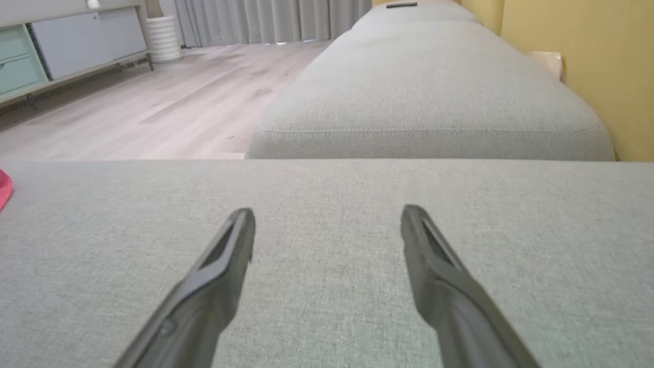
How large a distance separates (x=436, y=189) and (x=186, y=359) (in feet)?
0.851

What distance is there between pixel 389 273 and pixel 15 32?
2.534m

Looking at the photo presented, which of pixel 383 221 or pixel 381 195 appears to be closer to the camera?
pixel 383 221

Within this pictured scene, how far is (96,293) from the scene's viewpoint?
21.2cm

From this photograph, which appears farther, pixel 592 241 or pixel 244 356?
pixel 592 241

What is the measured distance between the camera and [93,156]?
1440 mm

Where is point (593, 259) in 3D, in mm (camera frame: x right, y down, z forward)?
(155, 44, 209)

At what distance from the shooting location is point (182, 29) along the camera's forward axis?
3.843 m

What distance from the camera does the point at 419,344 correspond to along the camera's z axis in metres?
0.167

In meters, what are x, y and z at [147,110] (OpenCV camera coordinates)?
(-0.970, -0.399, 1.951)

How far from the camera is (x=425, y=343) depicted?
16.8cm

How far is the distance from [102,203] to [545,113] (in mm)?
569

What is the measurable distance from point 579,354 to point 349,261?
120mm

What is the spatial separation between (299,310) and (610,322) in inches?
5.99

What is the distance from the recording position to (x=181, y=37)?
12.768 ft

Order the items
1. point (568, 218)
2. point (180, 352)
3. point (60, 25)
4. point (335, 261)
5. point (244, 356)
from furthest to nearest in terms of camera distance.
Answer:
point (60, 25) → point (568, 218) → point (335, 261) → point (244, 356) → point (180, 352)

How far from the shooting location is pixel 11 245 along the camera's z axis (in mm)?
266

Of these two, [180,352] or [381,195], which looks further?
[381,195]

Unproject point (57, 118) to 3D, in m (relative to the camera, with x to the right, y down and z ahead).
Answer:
(-1.486, -0.363, 1.962)

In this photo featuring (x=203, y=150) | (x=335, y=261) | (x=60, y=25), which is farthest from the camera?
(x=60, y=25)

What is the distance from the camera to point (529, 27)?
100.7 cm

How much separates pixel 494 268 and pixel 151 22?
3488mm

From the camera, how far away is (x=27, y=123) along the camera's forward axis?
6.343ft
